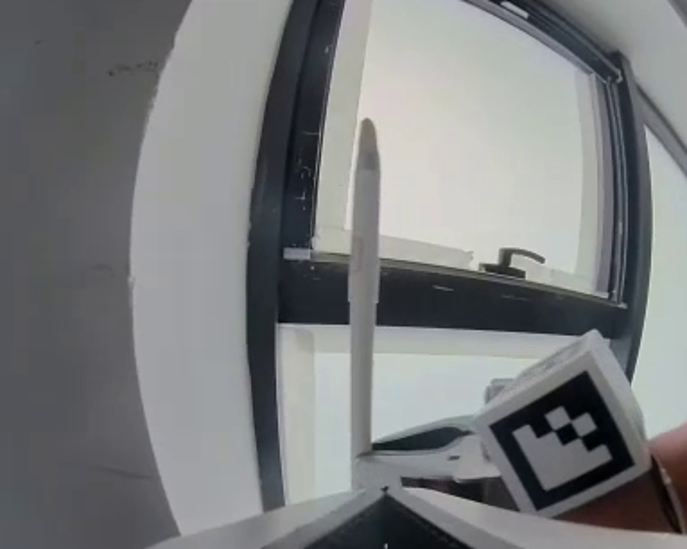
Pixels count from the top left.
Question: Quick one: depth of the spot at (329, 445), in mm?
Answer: 444mm

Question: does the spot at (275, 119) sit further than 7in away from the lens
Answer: yes

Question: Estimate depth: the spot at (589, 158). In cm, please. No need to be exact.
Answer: 60cm

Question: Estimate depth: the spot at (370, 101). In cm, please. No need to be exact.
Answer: 50cm

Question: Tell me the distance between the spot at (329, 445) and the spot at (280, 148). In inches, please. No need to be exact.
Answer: 20in

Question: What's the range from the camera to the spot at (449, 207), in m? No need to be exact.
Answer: 0.52m

